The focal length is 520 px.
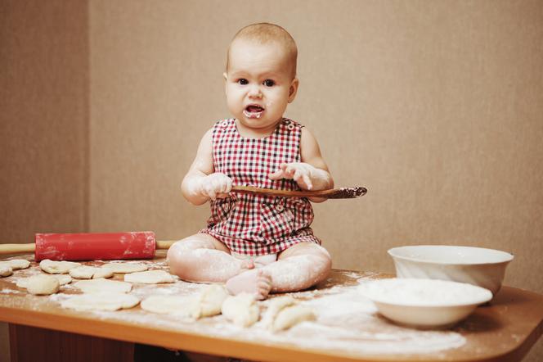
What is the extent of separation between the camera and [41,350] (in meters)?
1.05

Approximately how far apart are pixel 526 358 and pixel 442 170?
2.01ft

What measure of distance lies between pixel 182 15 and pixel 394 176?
3.18ft

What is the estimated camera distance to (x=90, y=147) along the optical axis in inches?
83.0

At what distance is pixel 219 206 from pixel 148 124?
3.12ft

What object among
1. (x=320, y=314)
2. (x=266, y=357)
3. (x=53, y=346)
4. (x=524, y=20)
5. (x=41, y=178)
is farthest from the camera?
(x=41, y=178)

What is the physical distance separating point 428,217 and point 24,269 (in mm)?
1165

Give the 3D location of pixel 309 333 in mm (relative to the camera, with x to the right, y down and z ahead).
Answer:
(52, 210, 720)

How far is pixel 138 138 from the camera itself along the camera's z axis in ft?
6.68

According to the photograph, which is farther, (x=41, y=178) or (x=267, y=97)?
(x=41, y=178)

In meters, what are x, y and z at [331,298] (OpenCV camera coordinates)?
(0.10, 0.20, 0.91)

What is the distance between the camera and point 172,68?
77.1 inches

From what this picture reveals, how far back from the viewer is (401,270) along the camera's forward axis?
88 centimetres

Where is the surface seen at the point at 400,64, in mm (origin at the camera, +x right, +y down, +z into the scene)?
(408, -370, 1657)

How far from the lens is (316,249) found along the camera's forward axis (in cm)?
103

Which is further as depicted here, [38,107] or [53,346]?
[38,107]

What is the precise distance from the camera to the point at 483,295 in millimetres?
734

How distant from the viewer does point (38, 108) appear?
1785 millimetres

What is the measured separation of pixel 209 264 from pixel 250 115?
326 millimetres

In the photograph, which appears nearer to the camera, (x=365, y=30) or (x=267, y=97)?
(x=267, y=97)

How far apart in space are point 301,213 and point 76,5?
140cm

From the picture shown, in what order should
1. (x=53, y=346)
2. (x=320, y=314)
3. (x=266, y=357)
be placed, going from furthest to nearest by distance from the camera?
(x=53, y=346)
(x=320, y=314)
(x=266, y=357)

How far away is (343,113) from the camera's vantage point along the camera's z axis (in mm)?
1740
